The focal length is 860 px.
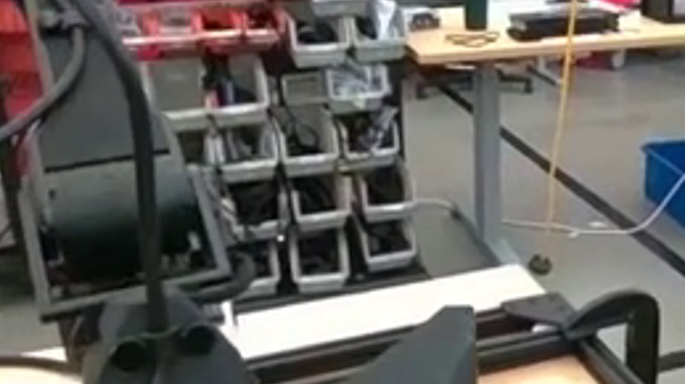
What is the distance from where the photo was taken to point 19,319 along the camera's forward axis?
2647mm

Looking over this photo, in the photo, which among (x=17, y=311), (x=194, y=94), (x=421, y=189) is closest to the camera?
(x=194, y=94)

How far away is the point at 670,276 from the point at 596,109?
183.8 cm

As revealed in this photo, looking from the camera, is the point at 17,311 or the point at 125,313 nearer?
the point at 125,313

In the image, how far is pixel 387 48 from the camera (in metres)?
2.269

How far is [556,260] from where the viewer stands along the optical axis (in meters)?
2.757

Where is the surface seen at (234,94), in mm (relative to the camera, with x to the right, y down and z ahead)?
(-268, -254, 2298)

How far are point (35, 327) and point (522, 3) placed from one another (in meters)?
1.721

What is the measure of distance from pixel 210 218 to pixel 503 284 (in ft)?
1.679

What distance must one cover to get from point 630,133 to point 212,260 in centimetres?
375.9

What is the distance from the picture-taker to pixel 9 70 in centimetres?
252.9

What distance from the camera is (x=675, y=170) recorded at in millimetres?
2961

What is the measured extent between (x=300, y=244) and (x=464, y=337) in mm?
2354

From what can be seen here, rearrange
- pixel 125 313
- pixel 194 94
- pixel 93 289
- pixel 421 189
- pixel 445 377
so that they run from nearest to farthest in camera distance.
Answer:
pixel 445 377 < pixel 125 313 < pixel 93 289 < pixel 194 94 < pixel 421 189

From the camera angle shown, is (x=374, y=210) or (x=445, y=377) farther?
(x=374, y=210)

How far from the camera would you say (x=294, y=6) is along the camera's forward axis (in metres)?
2.230

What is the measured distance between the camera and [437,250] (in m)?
2.801

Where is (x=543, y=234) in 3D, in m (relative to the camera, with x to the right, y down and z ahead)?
(0.716, 0.151, 2.944)

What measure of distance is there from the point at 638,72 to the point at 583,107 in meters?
0.800

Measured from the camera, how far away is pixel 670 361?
216.0cm

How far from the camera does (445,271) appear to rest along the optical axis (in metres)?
2.647

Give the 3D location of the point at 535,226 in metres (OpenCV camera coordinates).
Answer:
(0.699, 0.125, 2.994)

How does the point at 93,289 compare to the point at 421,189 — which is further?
the point at 421,189
